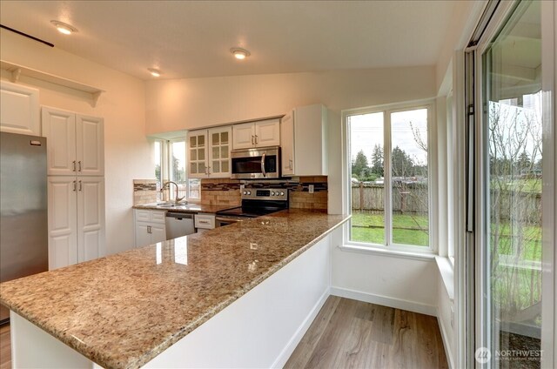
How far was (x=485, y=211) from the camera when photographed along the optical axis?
136cm

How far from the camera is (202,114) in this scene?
11.7ft

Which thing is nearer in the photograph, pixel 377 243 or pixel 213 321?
pixel 213 321

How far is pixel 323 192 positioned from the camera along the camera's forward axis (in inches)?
114

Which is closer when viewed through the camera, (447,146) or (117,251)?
(447,146)

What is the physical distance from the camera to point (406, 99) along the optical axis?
2.41 m

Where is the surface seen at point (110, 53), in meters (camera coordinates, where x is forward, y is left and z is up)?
(2.96, 2.05, 1.60)

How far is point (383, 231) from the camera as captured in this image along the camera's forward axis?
2.65m

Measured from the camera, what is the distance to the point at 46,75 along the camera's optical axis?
2793 mm

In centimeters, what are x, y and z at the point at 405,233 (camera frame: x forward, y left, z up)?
(254, -132, -51)

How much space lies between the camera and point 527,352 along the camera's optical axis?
0.96 meters

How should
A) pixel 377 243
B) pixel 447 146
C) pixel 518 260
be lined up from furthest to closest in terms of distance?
pixel 377 243
pixel 447 146
pixel 518 260

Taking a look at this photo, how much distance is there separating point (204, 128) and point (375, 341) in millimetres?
3261

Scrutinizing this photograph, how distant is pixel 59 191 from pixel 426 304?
13.5ft

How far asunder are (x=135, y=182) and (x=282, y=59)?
3.02 metres

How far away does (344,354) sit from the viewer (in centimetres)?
188

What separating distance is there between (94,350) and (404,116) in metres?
2.83

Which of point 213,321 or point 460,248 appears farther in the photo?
point 460,248

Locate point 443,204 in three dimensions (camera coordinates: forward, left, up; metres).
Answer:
(2.29, -1.55, -0.19)

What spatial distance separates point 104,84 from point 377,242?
4.18 meters

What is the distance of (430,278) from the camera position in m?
2.35

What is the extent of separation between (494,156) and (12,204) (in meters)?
3.65

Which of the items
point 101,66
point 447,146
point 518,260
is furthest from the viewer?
point 101,66
